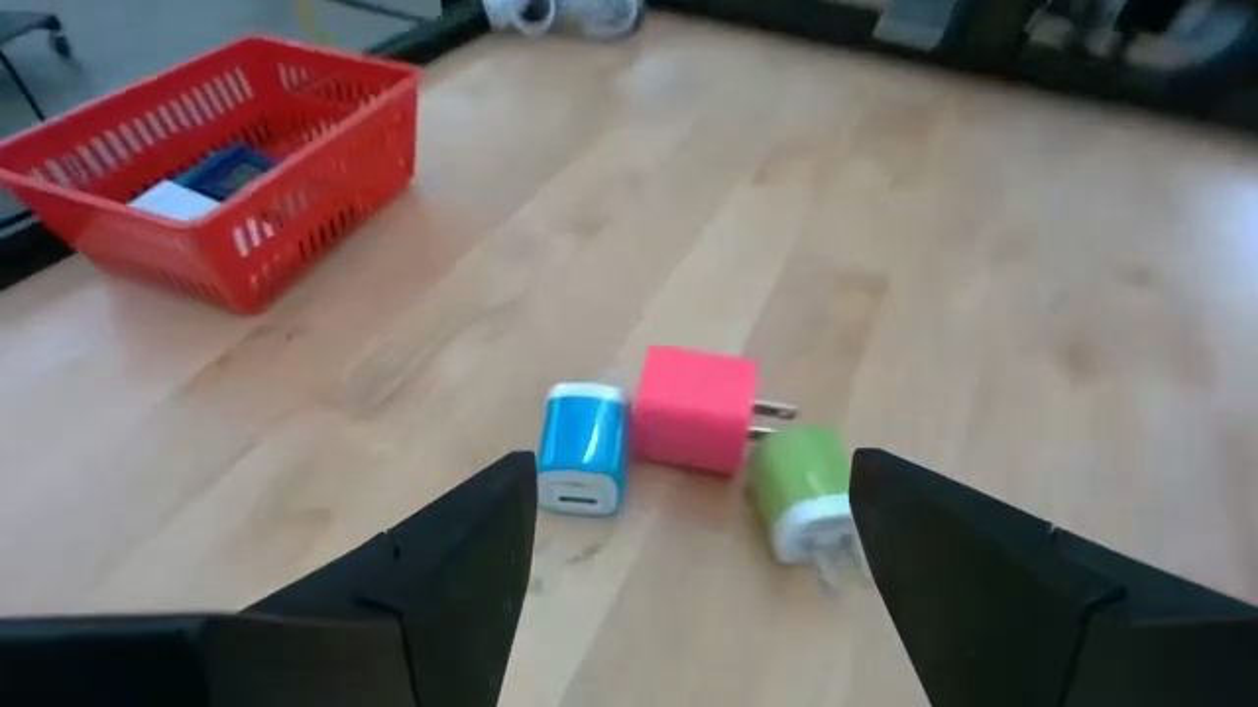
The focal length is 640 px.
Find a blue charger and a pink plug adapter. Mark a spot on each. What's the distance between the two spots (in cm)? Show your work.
Blue charger: pixel (582, 431), depth ≈ 20.4 cm
Pink plug adapter: pixel (696, 405), depth ≈ 21.7 cm
Offset across the image ≈ 3.8 cm
Depth offset = 21.7 - 20.4 = 1.3 cm
Straight-line distance = √(offset across the image² + depth offset²) = √(3.8² + 1.3²) = 4.0 cm
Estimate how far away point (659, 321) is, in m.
0.28
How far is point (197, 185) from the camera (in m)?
0.29
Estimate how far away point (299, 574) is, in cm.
19.8
